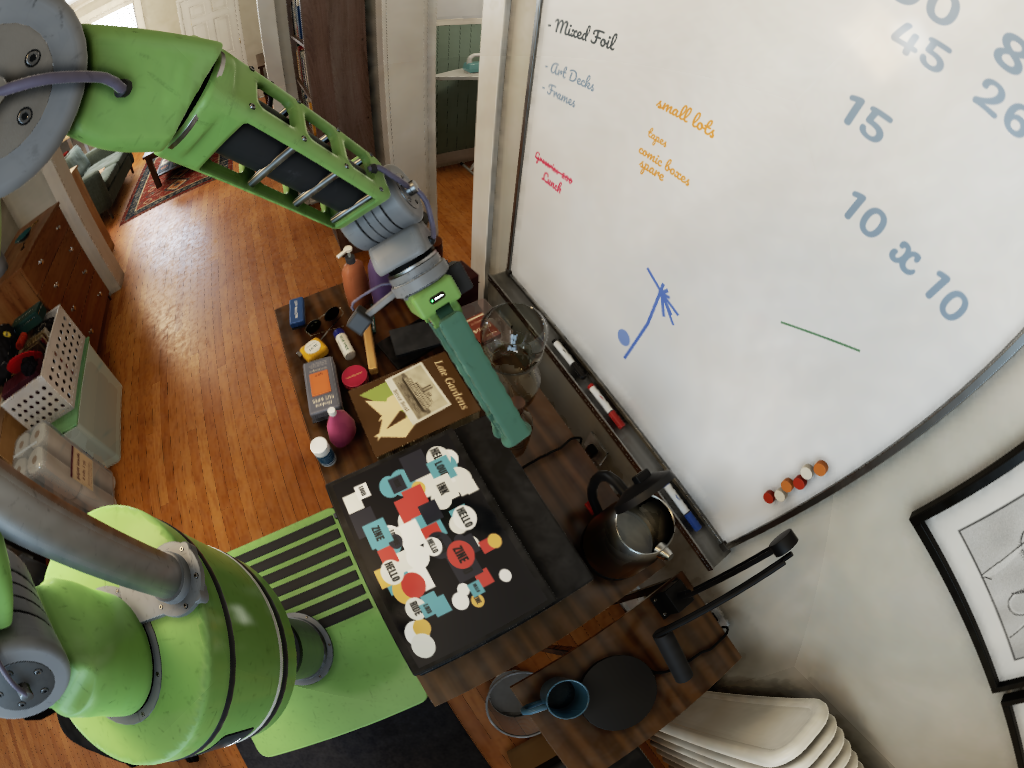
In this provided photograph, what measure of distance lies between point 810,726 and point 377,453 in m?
1.10

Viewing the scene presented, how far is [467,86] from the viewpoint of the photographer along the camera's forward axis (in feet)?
8.66

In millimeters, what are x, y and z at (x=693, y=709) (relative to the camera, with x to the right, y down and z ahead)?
(532, 953, 882)

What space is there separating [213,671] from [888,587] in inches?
37.87

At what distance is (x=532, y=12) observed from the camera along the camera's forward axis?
643 mm

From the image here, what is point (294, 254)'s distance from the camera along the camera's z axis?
239.1cm

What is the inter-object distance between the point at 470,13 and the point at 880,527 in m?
3.43

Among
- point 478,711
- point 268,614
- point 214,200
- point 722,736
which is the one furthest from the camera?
point 214,200

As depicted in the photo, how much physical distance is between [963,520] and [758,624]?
2.053ft

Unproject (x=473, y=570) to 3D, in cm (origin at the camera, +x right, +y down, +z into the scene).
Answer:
(-6.6, 32.1, 67.0)

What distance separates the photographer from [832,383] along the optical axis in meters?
0.47

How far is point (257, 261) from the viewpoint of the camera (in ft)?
7.68

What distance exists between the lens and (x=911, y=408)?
361 millimetres

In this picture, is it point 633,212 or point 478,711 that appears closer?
point 633,212

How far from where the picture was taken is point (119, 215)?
2.73 m

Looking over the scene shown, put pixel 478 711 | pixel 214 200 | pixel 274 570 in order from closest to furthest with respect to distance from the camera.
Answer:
pixel 274 570, pixel 478 711, pixel 214 200

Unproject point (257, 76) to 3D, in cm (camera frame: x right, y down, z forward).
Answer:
(-18.0, -21.7, 20.0)

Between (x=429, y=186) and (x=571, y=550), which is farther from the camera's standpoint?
(x=429, y=186)

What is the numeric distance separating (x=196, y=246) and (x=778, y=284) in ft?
11.46

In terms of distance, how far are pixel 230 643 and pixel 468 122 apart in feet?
11.57

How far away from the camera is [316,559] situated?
95.9 cm

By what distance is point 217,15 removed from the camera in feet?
10.29

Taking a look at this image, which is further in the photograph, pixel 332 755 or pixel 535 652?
pixel 332 755
